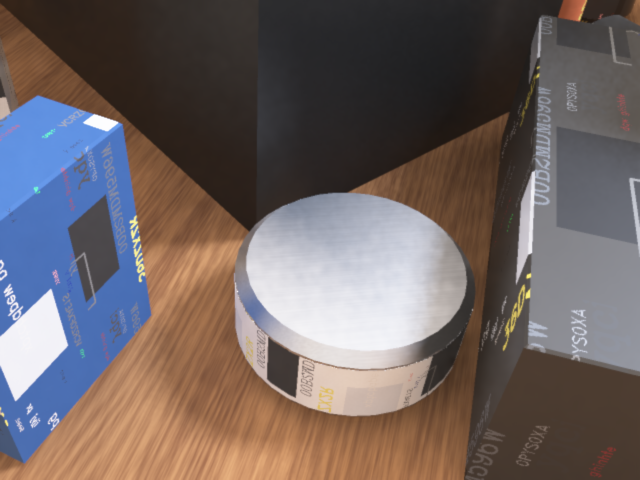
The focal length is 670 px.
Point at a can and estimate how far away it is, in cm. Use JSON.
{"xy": [351, 303], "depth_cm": 21.9}
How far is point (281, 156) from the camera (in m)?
0.270
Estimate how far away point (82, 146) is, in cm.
18.5
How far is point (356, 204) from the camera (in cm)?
25.7
